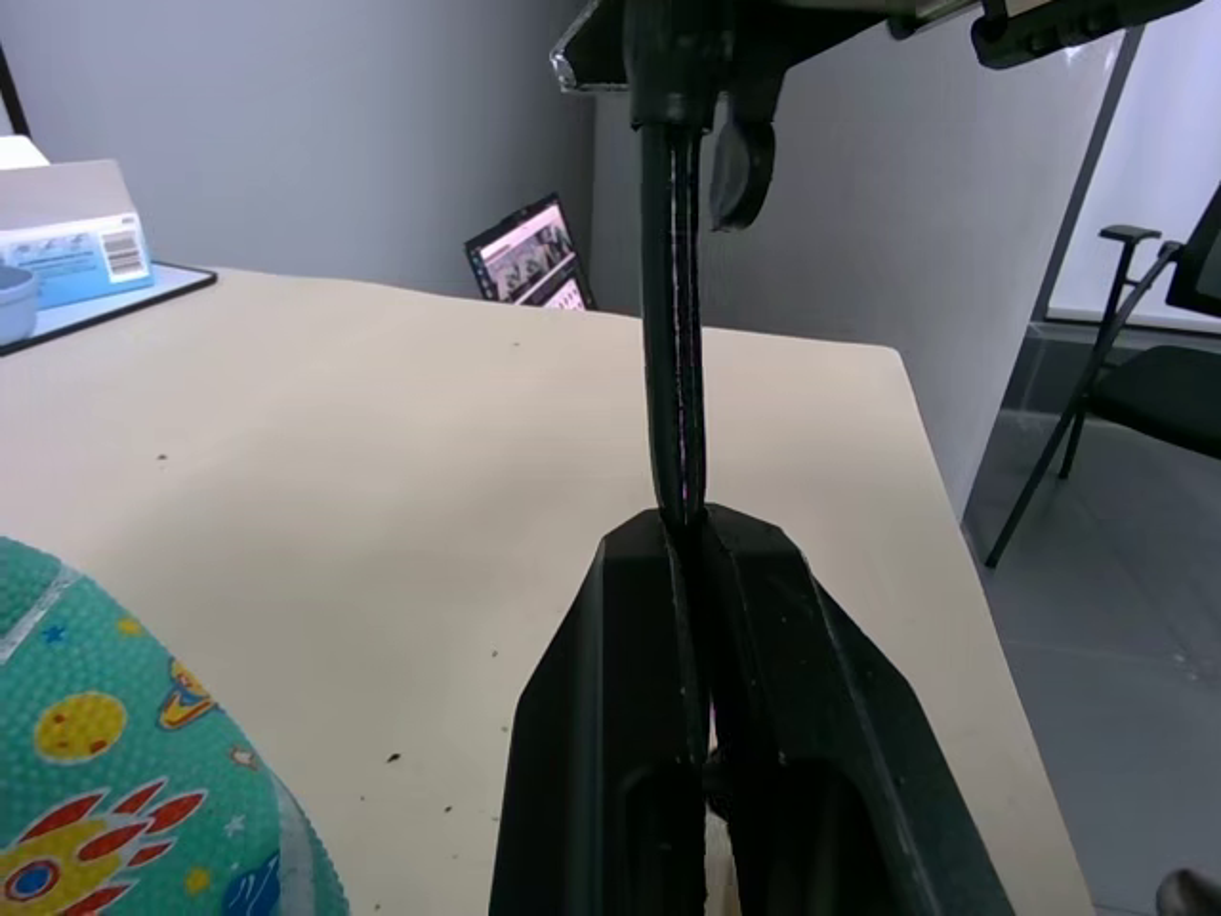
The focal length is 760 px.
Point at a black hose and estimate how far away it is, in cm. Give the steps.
Pixel: (668, 144)
Endpoints: (670, 124), (675, 533)
Apparent size = √((675 - 670)² + (533 - 124)²) = 409 px
True size ≈ 5.2 cm
Distance = focal length · true size / apparent size = 760 · 5.2 / 409 = 9.7 cm
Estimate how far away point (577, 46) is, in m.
0.125
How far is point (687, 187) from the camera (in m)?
0.098
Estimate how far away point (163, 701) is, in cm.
13.4
